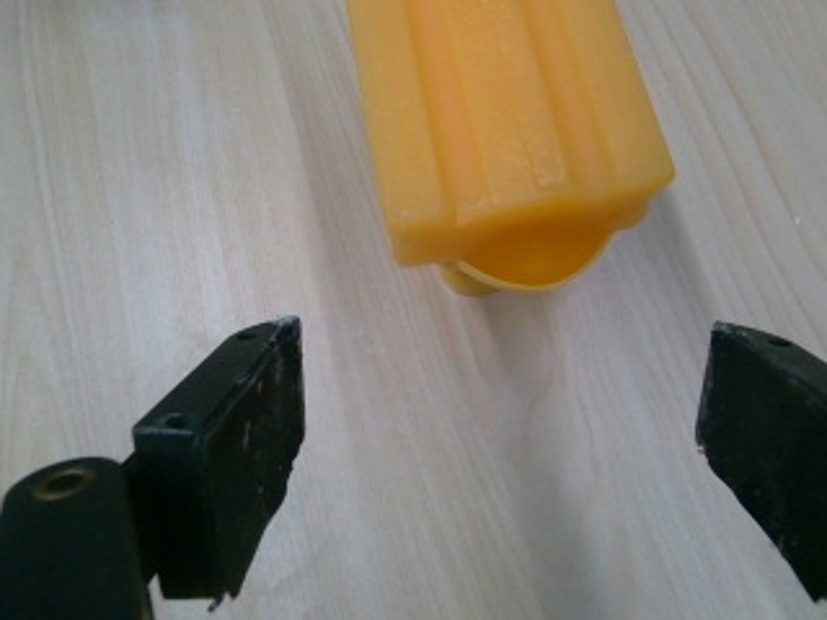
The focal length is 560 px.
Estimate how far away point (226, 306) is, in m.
0.216
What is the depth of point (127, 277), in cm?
22.1
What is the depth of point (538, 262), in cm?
15.2
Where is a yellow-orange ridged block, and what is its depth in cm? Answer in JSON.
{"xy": [520, 156], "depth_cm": 13.3}
